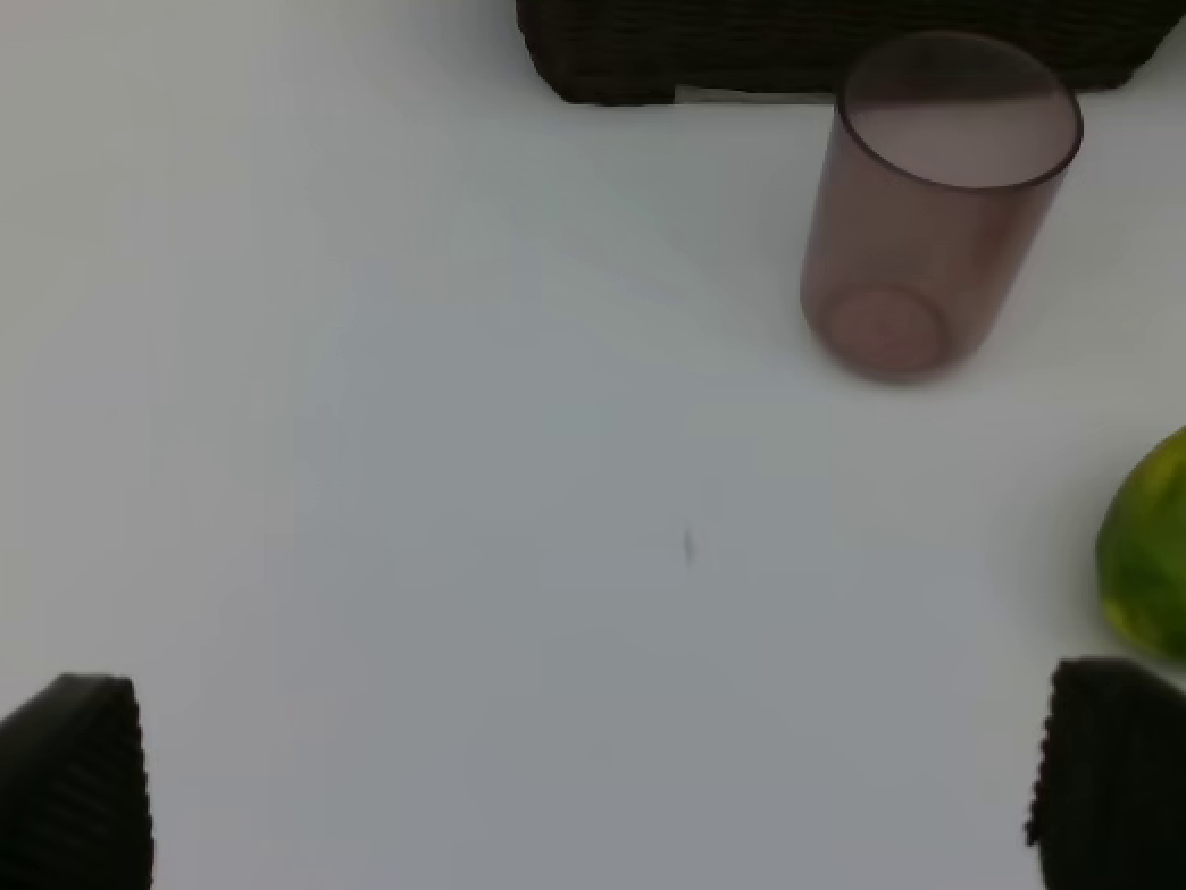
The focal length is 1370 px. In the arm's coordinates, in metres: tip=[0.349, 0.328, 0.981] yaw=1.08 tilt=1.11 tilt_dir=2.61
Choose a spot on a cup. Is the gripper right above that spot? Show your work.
Cup: pixel (939, 200)
Spot straight below the gripper: below the image
Error right in the image ≈ 0.112 m
Error up in the image ≈ 0.219 m
Image right, in the arm's axes = (cos(yaw), sin(yaw)) = (cos(1.08), sin(1.08)) = (0.471, 0.882)
Image up, in the arm's axes = (-sin(yaw), cos(yaw)) = (-0.882, 0.471)
Move = error right · image right + error up · image up = 0.112 · (0.471, 0.882) + 0.219 · (-0.882, 0.471) = (-0.140, 0.202) m
Goal = tip + move = (0.349, 0.328) + (-0.140, 0.202) = (0.209, 0.530) m
Distance to move = √((-0.140)² + 0.202²) = 0.246 m
Lined up (within 0.02 m)? 0.246 ≥ 0.02, so no
